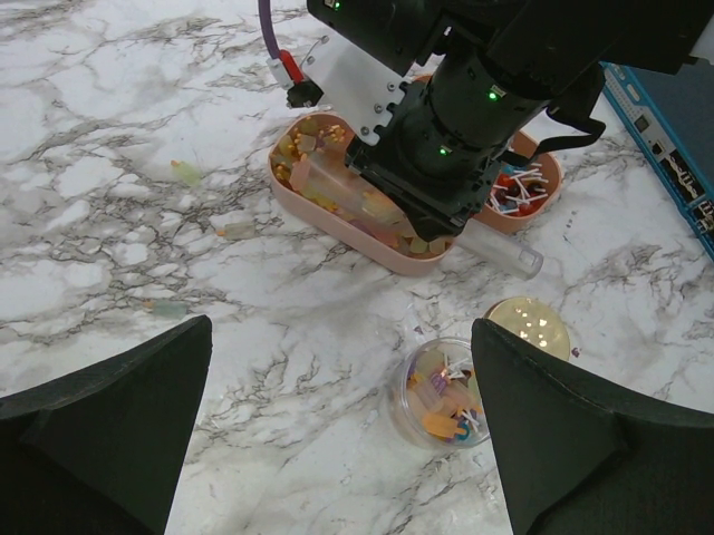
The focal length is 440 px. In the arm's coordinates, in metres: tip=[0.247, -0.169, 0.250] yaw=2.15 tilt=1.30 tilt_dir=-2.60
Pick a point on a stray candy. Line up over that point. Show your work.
Stray candy: at (190, 175)
Spot straight below the gripper: (315, 411)
Offset right in the image ≈ -0.133 m
Offset up in the image ≈ 0.222 m
Image right, in the arm's axes = (cos(yaw), sin(yaw)) = (cos(2.15), sin(2.15)) = (-0.547, 0.837)
Image up, in the arm's axes = (-sin(yaw), cos(yaw)) = (-0.837, -0.547)
Move = offset right × image right + offset up × image up = -0.133 × (-0.547, 0.837) + 0.222 × (-0.837, -0.547) = (-0.113, -0.233) m
New position = tip + move = (0.247, -0.169) + (-0.113, -0.233) = (0.134, -0.402) m
Distance to move = √((-0.113)² + (-0.233)²) = 0.259 m
Lined up already (within 0.02 m)? 0.259 ≥ 0.02, so no
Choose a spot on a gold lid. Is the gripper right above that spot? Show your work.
Gold lid: at (529, 318)
Spot straight below the gripper: (315, 411)
Offset right in the image ≈ 0.196 m
Offset up in the image ≈ 0.084 m
Image right, in the arm's axes = (cos(yaw), sin(yaw)) = (cos(2.15), sin(2.15)) = (-0.547, 0.837)
Image up, in the arm's axes = (-sin(yaw), cos(yaw)) = (-0.837, -0.547)
Move = offset right × image right + offset up × image up = 0.196 × (-0.547, 0.837) + 0.084 × (-0.837, -0.547) = (-0.178, 0.118) m
New position = tip + move = (0.247, -0.169) + (-0.178, 0.118) = (0.069, -0.051) m
Distance to move = √((-0.178)² + 0.118²) = 0.214 m
Lined up (within 0.02 m)? 0.214 ≥ 0.02, so no
